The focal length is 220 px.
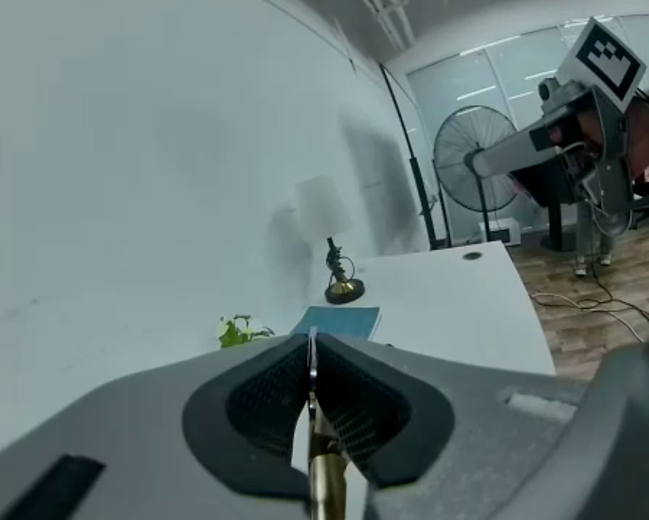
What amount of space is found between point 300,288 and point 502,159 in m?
0.631

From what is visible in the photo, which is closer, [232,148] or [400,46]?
[232,148]

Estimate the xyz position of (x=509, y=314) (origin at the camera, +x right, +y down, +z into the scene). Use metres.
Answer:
(0.389, 0.128, 0.388)

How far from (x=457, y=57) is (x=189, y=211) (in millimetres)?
3319

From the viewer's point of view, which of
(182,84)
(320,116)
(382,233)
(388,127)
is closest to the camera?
(182,84)

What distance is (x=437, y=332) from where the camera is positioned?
43.1 cm

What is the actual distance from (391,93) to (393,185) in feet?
2.469

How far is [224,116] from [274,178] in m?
0.245

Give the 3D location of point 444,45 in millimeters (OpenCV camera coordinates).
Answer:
(1571, -2577, 1722)

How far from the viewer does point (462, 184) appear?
144.2 centimetres

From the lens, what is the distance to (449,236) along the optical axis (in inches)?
85.48

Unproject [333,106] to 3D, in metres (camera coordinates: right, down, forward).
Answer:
(0.061, -0.851, 1.024)

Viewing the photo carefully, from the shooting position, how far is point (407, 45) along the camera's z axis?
1.880 m

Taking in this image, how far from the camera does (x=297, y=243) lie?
71.4 cm

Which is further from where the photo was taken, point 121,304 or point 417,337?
point 417,337

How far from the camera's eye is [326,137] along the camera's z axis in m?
0.923

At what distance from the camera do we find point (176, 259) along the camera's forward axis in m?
0.407

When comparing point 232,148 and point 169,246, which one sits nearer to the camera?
point 169,246

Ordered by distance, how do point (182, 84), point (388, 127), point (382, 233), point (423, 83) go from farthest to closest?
point (423, 83)
point (388, 127)
point (382, 233)
point (182, 84)

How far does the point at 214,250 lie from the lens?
478 mm

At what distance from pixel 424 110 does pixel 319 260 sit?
2697mm

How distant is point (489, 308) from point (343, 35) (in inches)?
92.84

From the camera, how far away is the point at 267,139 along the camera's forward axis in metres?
0.629
